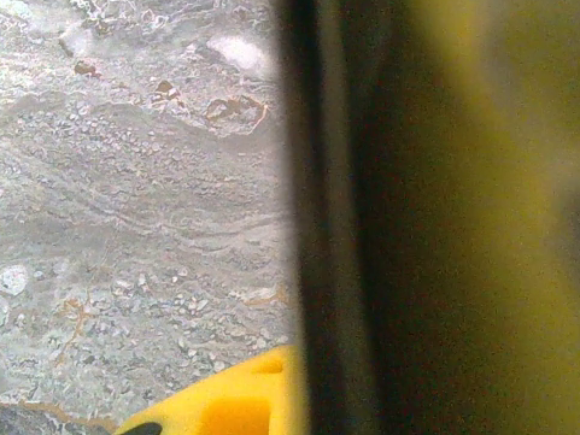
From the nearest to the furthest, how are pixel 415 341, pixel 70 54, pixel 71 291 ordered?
1. pixel 415 341
2. pixel 71 291
3. pixel 70 54

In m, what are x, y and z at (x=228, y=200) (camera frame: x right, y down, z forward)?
(-0.021, -0.006, 0.164)

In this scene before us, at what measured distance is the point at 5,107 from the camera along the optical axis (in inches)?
7.18

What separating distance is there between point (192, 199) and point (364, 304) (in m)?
0.068

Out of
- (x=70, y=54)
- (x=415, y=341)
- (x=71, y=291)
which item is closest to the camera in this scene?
(x=415, y=341)

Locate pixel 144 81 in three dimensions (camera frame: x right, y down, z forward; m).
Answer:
(-0.056, -0.052, 0.180)

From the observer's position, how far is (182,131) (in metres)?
0.173

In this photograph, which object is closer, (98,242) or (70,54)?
(98,242)

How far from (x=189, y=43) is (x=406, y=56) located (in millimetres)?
84

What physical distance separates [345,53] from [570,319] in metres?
0.117

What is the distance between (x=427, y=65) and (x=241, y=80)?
6.9 centimetres

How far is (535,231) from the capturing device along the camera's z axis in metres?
0.145

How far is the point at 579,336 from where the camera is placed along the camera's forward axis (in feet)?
0.444

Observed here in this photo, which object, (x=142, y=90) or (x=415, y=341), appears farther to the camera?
(x=142, y=90)

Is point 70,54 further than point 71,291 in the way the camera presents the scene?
Yes

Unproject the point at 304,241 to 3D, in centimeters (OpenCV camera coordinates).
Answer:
(0.5, 0.8, 15.7)

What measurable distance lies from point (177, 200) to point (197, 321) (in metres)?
0.042

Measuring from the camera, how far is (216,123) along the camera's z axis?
17.2 centimetres

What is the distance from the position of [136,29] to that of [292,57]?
6.5cm

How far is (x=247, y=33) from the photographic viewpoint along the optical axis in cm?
18.2

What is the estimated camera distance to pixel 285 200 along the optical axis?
6.37 inches

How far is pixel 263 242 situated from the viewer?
6.24 inches

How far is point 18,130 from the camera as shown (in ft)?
0.587
